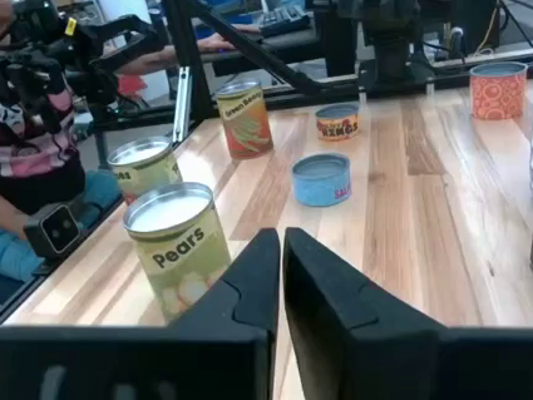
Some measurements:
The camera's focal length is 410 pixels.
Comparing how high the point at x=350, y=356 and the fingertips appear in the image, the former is lower.
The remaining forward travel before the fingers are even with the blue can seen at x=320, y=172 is 31.8 centimetres.
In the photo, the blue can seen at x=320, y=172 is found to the right of the gripper.
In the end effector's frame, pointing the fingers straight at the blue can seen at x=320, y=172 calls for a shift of 7.2 centimetres right and 9.5 centimetres down.
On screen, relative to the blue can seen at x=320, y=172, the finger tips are lower.
